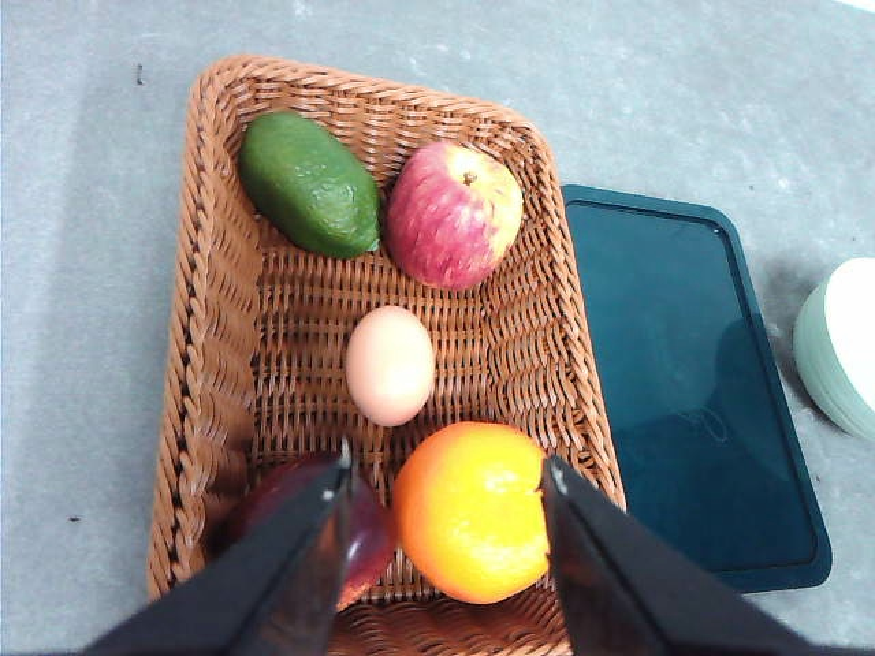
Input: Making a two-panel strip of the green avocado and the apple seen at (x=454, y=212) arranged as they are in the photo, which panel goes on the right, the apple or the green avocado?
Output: the apple
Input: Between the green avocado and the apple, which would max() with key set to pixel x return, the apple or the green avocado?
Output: the apple
